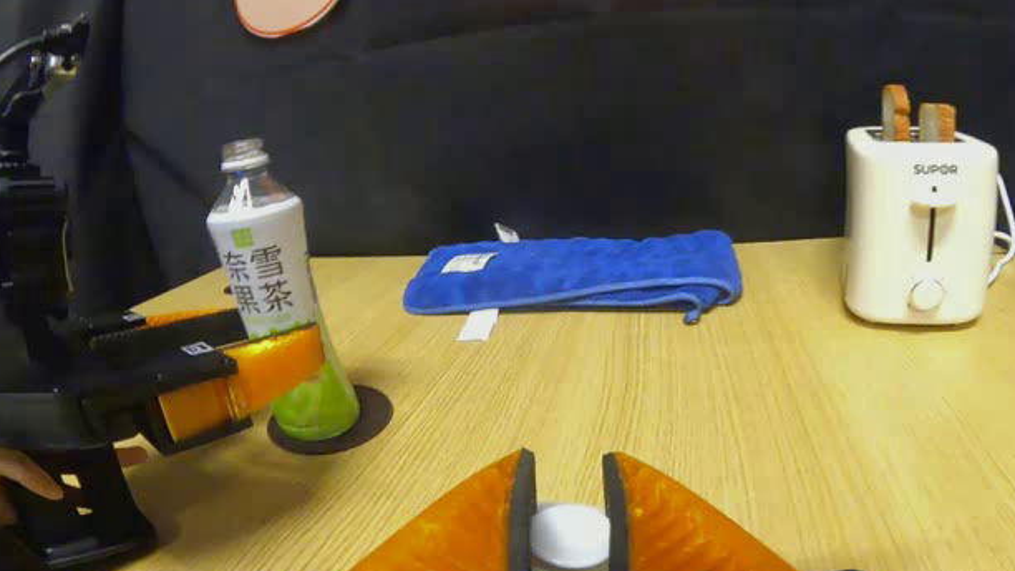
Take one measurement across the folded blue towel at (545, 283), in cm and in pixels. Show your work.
Actual size ≈ 36.2 cm
Edge pixels: (404, 291), (742, 274)
Apparent size = √((742 - 404)² + (291 - 274)²) = 338 px
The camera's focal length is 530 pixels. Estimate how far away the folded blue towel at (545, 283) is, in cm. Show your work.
Depth = focal length × actual size / apparent size = 530 × 36.2 / 338 = 56.8 cm
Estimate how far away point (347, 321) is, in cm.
51.8
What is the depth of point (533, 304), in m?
0.52
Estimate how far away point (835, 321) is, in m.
0.41
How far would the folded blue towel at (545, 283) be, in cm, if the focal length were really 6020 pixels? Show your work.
Depth = focal length × actual size / apparent size = 6020 × 36.2 / 338 = 644.7 cm
